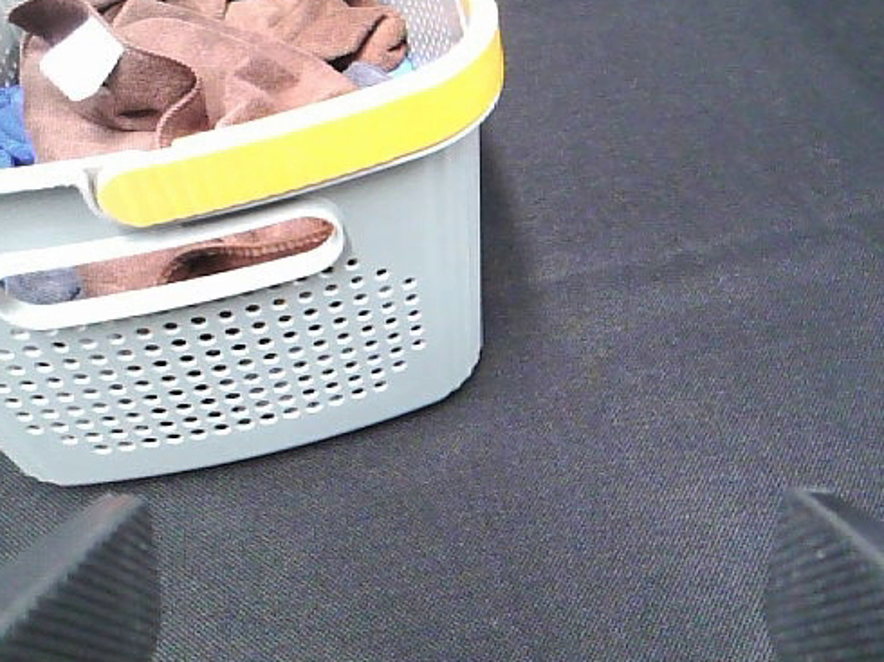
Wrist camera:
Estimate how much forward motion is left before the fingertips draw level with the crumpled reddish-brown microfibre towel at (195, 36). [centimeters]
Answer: 42.2 centimeters
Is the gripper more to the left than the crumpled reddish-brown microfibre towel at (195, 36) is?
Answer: no
